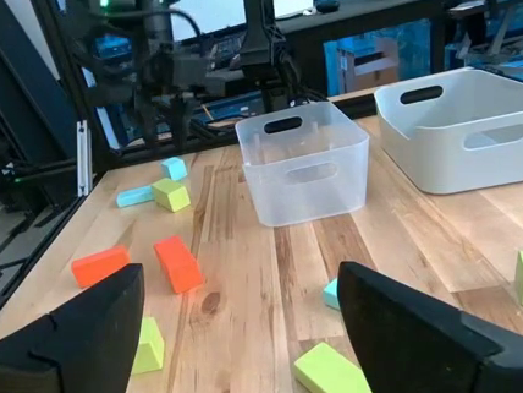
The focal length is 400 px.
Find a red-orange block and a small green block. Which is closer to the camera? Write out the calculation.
Red-orange block: pixel (98, 265), depth: about 43.9 cm
Small green block: pixel (171, 196), depth: about 55.6 cm
Depths: 43.9 < 55.6
Closer: red-orange block
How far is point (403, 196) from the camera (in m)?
0.456
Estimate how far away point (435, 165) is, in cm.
42.0
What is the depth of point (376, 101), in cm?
55.1
